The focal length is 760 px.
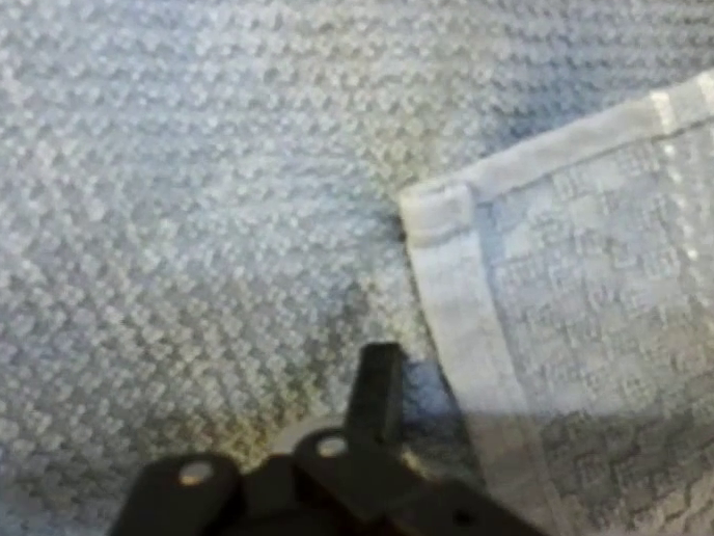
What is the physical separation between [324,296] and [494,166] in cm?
4.3

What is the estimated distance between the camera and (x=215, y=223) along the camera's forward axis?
0.15 metres

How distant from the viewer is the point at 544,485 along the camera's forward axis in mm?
162

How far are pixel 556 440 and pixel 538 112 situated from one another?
70 millimetres

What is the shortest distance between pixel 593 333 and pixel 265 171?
0.07 m

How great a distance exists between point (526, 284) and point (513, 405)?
2.7 cm

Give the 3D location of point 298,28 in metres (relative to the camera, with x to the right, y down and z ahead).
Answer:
(-0.010, -0.045, 0.148)

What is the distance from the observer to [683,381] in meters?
0.16

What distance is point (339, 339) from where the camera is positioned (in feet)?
0.51

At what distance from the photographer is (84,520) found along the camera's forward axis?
15.7 centimetres

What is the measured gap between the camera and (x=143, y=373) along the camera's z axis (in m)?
0.15

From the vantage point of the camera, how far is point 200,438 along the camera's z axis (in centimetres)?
15.5

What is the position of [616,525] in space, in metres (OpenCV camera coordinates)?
(0.058, 0.058, 0.163)

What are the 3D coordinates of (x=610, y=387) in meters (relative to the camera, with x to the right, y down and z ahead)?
(0.055, 0.026, 0.158)

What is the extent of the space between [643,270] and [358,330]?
0.200 feet

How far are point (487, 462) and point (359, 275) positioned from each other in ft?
0.16

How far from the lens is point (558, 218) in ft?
0.50

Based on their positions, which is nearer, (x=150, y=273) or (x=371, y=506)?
(x=371, y=506)

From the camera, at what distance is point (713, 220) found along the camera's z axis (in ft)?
0.50
